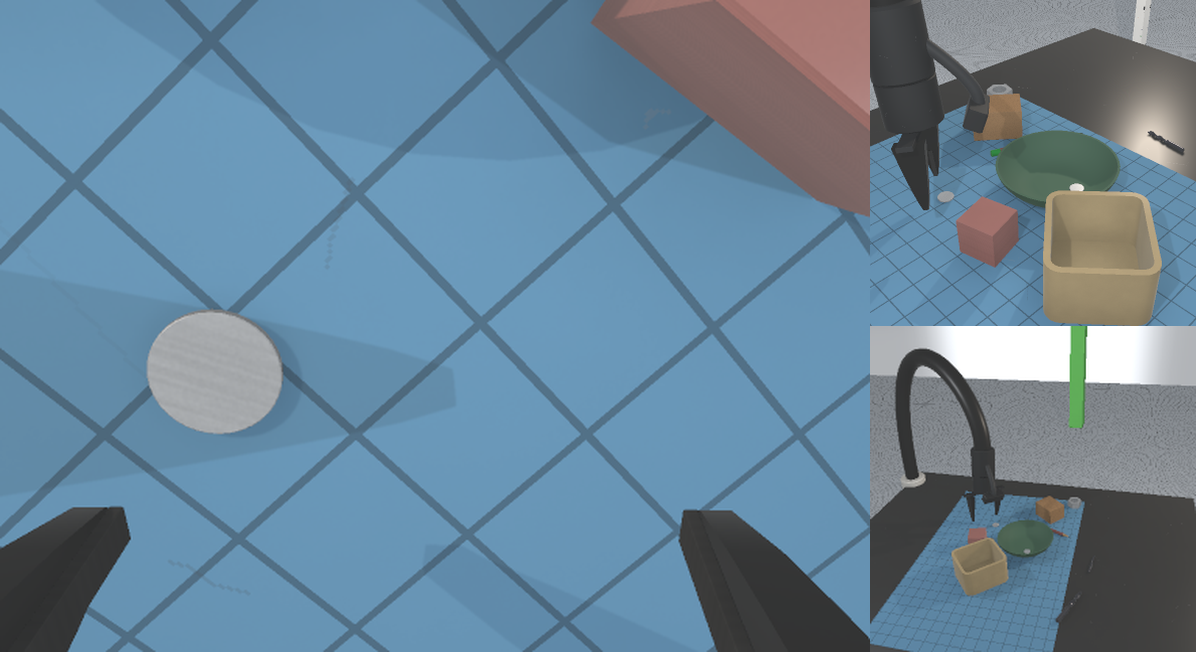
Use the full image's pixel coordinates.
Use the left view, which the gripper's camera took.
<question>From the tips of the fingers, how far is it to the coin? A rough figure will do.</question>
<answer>approx 44 millimeters</answer>
